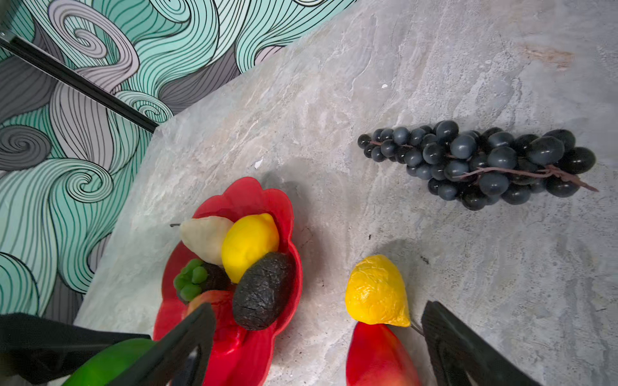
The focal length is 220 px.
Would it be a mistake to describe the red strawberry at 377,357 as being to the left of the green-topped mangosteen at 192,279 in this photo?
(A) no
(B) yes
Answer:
B
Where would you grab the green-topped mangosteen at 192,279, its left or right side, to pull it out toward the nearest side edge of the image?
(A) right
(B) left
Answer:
B
